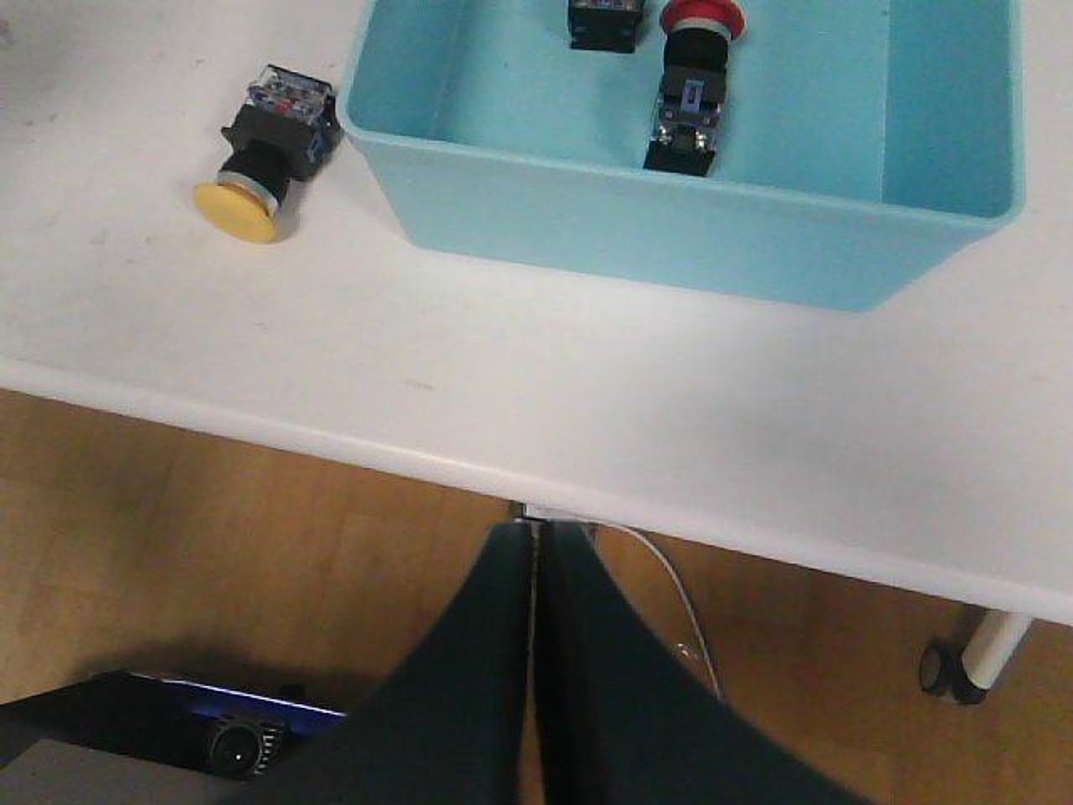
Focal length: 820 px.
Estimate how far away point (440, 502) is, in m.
1.162
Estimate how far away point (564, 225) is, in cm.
33.4
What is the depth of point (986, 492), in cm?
35.4
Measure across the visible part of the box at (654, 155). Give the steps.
Real size ≈ 22.8 cm
Edge pixels: (366, 155), (1021, 155)
Size in the image = 1021 − 366 = 655 px
